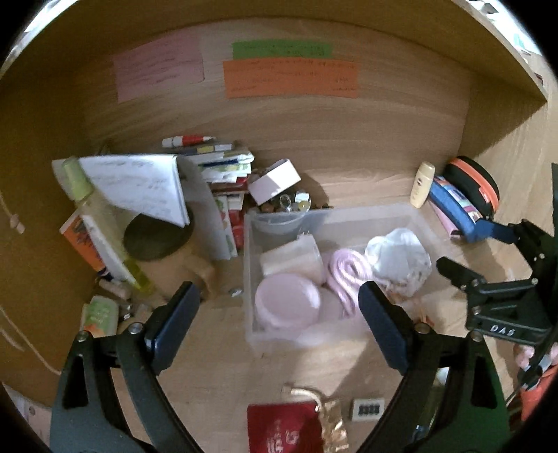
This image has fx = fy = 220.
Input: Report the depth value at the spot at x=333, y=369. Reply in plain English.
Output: From the viewpoint of this photo, the spot at x=333, y=369 is 7.4in away.
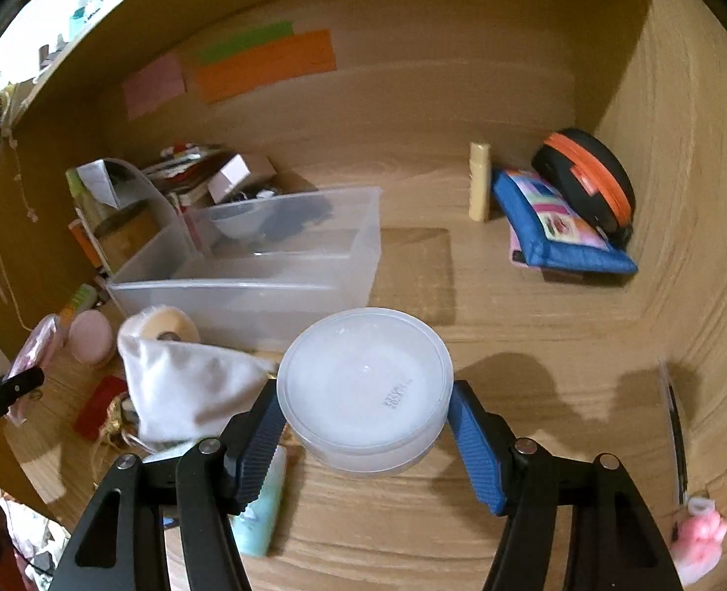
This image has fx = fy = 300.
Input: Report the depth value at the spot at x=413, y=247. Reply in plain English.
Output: From the viewpoint of this photo, the spot at x=413, y=247 is 13.0in away.
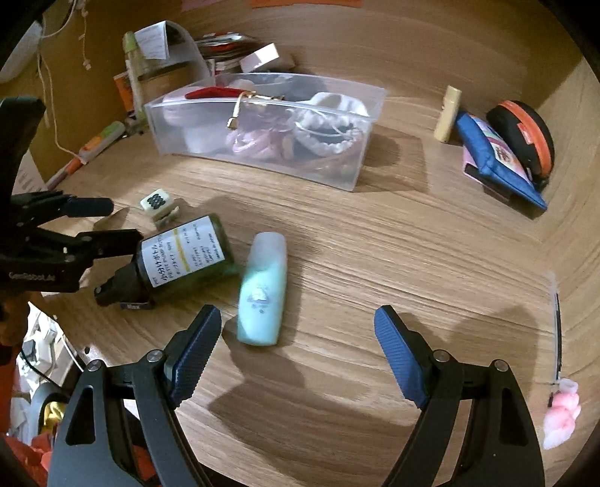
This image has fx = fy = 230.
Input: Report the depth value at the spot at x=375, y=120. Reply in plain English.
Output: From the viewpoint of this photo, the spot at x=375, y=120 is 5.4in away.
